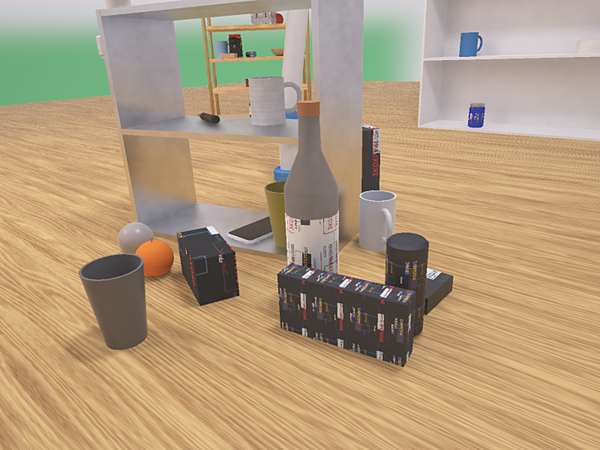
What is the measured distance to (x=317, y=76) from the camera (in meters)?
0.68

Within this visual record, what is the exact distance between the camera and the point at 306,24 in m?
1.22

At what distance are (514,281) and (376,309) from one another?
322 mm

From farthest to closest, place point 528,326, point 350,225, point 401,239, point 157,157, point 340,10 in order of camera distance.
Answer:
point 157,157
point 350,225
point 340,10
point 528,326
point 401,239

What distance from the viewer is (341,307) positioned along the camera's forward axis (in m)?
0.56

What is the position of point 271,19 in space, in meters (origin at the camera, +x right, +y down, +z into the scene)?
(-0.154, -1.125, 2.437)

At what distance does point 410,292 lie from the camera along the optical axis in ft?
1.75

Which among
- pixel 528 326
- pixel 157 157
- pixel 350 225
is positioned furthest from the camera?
pixel 157 157

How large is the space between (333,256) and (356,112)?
336mm

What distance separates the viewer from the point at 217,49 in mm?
2586

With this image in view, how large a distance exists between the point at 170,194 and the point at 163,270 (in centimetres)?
32.7

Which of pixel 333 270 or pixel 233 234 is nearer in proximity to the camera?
pixel 333 270

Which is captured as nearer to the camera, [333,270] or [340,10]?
[333,270]

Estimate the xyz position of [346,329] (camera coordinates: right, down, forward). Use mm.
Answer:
(60, 133, 565)

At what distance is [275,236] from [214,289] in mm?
204

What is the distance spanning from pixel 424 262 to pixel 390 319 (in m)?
0.09

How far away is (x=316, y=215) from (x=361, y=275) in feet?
0.69

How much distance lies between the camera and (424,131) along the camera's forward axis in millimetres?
2057

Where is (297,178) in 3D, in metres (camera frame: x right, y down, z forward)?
(-0.004, -0.063, 0.593)

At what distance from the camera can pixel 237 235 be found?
2.973 ft

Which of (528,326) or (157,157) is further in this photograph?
(157,157)

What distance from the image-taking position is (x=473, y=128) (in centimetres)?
202.4

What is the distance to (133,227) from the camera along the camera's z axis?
0.84 metres
